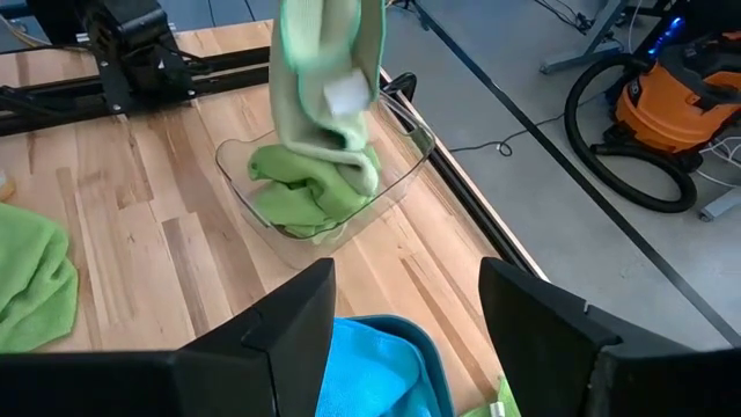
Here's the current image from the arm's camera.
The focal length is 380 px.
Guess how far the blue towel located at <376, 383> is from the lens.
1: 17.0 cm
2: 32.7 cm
2
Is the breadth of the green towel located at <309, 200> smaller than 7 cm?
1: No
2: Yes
1
